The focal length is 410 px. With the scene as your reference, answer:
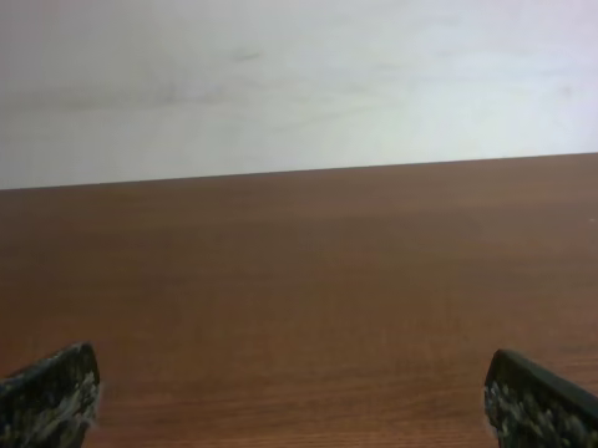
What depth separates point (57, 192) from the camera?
0.62m

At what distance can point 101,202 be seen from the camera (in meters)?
0.58

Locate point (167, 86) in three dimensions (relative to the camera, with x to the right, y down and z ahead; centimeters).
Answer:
(-18.4, -19.3, 56.6)

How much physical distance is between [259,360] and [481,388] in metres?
0.16

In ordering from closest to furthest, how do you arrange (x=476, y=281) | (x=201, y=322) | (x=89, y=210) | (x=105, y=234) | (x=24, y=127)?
(x=201, y=322) → (x=476, y=281) → (x=105, y=234) → (x=89, y=210) → (x=24, y=127)

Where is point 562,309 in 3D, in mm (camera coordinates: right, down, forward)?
(223, 72, 339)

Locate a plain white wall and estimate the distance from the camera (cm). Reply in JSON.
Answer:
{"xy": [273, 86], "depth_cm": 56.7}

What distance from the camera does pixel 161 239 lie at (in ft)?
1.57

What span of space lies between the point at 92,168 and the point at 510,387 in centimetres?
66.2

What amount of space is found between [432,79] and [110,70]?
17.62 inches

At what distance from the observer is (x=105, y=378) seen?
1.001 ft

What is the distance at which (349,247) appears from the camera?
0.44 meters

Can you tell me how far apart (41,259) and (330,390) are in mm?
365

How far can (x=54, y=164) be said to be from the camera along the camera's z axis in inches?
24.51

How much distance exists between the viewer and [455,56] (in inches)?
21.64

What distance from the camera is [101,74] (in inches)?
21.89

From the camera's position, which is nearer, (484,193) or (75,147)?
(484,193)

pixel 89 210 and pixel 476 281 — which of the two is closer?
pixel 476 281
